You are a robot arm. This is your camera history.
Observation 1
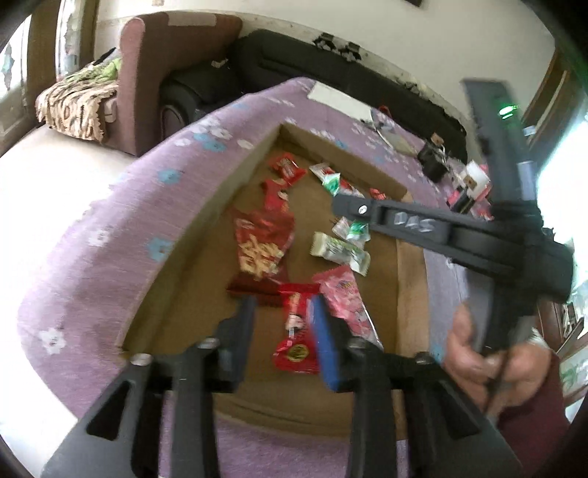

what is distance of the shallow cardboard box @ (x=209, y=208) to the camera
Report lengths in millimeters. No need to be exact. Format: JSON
{"value_mm": 165}
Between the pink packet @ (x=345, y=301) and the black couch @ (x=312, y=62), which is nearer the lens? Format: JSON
{"value": "pink packet"}
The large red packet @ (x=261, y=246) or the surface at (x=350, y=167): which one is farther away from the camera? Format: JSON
{"value": "surface at (x=350, y=167)"}
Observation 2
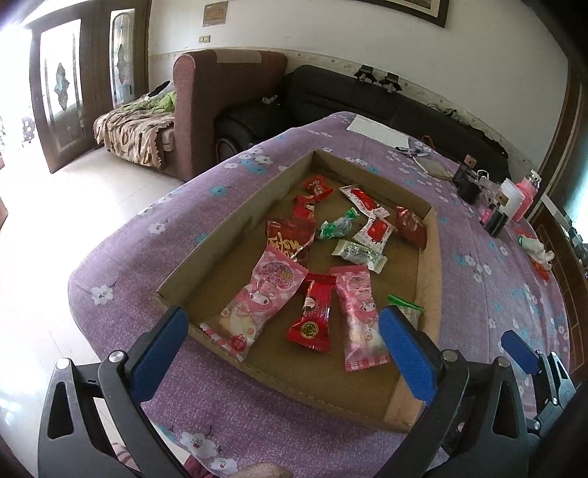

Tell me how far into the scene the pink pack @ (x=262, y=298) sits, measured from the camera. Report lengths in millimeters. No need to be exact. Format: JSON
{"value_mm": 166}
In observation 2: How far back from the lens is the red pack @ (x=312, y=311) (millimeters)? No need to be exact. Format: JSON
{"value_mm": 167}
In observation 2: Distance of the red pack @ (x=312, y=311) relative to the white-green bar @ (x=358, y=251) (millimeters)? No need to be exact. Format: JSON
{"value_mm": 83}
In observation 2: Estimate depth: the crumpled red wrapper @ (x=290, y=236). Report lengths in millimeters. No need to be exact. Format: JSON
{"value_mm": 213}
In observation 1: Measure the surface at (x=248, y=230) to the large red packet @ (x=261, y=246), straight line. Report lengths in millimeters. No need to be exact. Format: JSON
{"value_mm": 15}
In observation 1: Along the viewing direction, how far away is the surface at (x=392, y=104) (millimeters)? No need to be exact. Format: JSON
{"value_mm": 1200}
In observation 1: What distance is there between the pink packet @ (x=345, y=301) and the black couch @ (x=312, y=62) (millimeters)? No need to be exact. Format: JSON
{"value_mm": 1568}
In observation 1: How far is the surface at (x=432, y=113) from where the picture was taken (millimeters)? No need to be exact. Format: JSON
{"value_mm": 1155}
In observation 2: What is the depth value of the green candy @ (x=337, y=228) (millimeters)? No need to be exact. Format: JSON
{"value_mm": 236}
